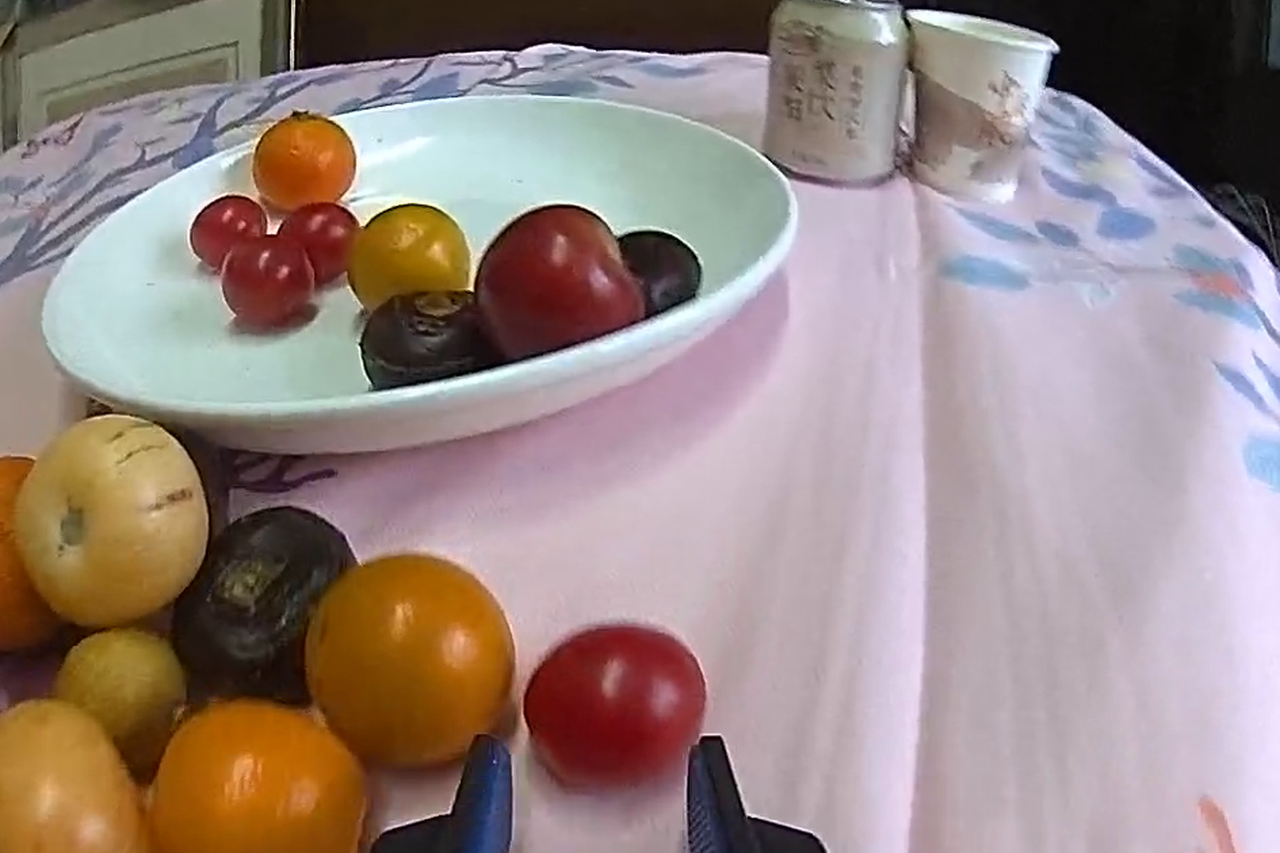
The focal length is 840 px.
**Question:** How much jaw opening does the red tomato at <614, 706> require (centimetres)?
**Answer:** It measures about 3.1 centimetres.

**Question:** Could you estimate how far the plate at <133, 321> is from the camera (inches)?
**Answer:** Looks like 9.8 inches.

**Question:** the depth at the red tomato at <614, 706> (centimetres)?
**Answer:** Close to 13.6 centimetres.

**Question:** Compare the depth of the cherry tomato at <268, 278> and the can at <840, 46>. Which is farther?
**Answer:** The can is the farther one.

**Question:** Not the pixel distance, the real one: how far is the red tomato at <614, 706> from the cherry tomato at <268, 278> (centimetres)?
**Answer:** Roughly 18.3 centimetres in a straight line.

